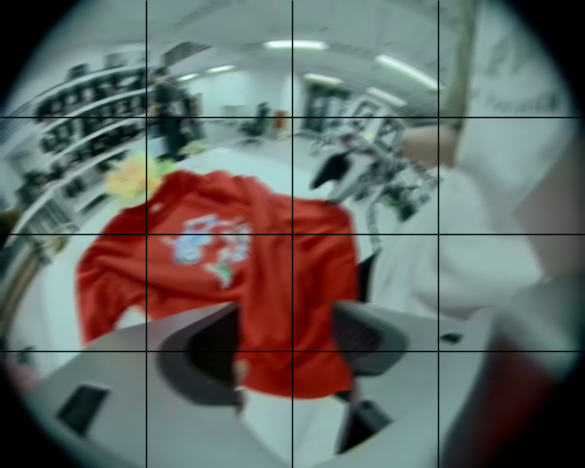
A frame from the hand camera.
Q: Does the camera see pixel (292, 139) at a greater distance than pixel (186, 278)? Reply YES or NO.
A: YES
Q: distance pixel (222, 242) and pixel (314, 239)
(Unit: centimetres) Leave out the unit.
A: 15.4
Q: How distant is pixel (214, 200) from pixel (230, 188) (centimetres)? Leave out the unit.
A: 4.4
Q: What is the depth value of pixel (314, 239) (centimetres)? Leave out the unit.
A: 22.8
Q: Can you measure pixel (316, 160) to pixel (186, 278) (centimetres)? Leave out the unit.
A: 395.1
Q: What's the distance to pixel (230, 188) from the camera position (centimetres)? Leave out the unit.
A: 27.8
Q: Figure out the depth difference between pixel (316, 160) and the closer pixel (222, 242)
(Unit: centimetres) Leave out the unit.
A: 320.7
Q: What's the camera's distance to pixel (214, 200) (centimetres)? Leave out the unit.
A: 27.1
